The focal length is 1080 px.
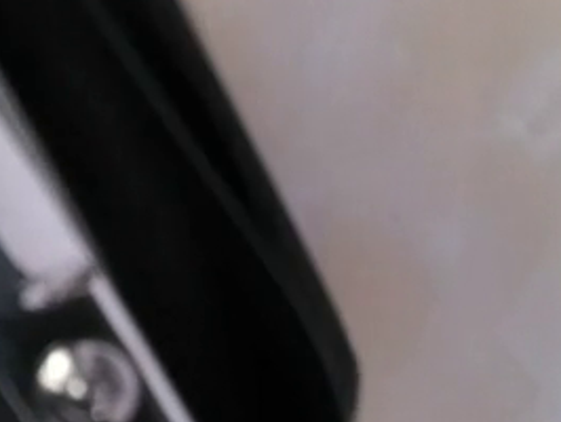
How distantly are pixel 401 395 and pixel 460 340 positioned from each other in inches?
0.41

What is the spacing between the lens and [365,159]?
121mm

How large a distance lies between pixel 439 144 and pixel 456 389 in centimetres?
3.5

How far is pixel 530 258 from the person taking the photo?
140mm

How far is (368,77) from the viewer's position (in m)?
0.117

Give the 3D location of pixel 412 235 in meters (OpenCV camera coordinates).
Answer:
(0.016, 0.003, 0.128)

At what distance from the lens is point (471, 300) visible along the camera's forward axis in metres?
0.137

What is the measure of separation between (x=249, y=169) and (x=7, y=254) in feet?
0.108

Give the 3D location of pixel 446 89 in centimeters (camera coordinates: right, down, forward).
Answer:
(1.9, -1.4, 12.3)

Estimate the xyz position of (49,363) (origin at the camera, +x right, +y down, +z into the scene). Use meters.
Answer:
(-0.019, 0.013, 0.087)

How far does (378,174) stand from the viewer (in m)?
0.122

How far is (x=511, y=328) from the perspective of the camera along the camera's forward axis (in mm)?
142

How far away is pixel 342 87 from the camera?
116 millimetres

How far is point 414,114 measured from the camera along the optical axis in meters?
0.122

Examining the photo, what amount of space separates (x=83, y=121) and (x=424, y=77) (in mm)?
43

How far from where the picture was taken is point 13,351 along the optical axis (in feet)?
0.284
